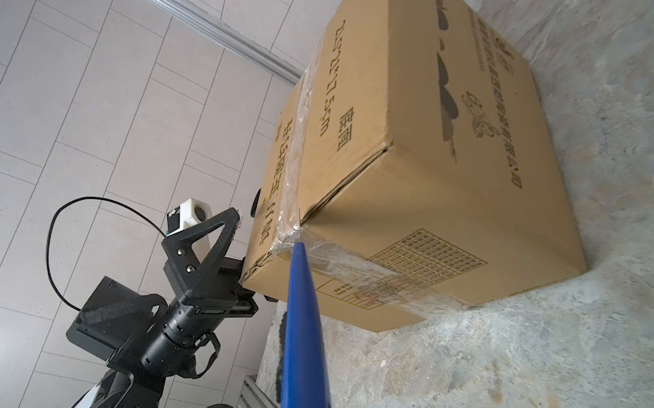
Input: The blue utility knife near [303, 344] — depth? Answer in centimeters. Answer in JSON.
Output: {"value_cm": 9.2}
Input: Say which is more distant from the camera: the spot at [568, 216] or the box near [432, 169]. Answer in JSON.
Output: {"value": "spot at [568, 216]"}
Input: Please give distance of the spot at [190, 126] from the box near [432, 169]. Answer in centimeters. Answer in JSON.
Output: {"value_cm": 75.8}
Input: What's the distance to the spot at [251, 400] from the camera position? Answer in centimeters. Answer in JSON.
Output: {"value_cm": 64.7}
